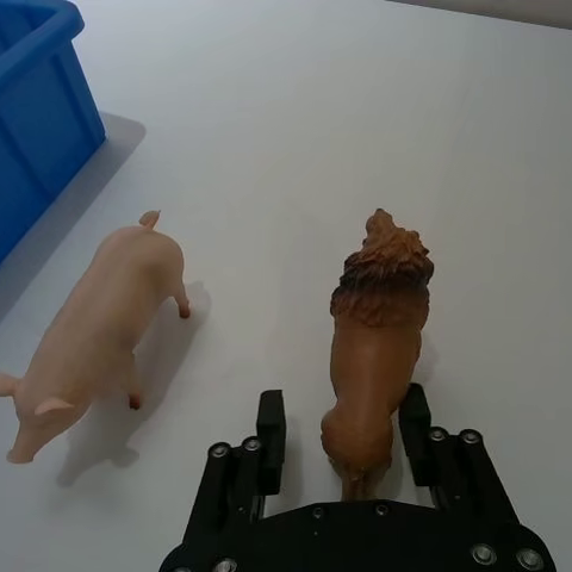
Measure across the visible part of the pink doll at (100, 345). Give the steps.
Actual span: about 8.3 cm
Endpoints: (15, 439), (182, 256)
Span in pixels = sqrt((182 - 15)^2 + (439 - 256)^2) = 248 px
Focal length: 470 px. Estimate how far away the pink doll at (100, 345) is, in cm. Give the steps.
Depth = focal length * actual span / span in pixels = 470 * 8.3 / 248 = 15.7 cm
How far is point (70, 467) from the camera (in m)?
0.171
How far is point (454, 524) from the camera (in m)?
0.106
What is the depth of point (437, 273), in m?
0.231
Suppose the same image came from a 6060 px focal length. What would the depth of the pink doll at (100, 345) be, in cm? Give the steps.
Depth = focal length * actual span / span in pixels = 6060 * 8.3 / 248 = 202.8 cm
